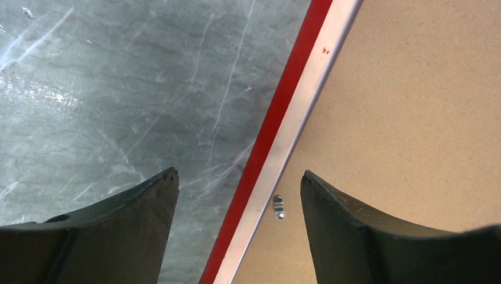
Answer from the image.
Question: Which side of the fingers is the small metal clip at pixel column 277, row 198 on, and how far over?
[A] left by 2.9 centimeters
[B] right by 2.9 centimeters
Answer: [B] right by 2.9 centimeters

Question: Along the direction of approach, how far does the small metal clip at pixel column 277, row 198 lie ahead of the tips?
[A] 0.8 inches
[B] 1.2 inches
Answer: [A] 0.8 inches

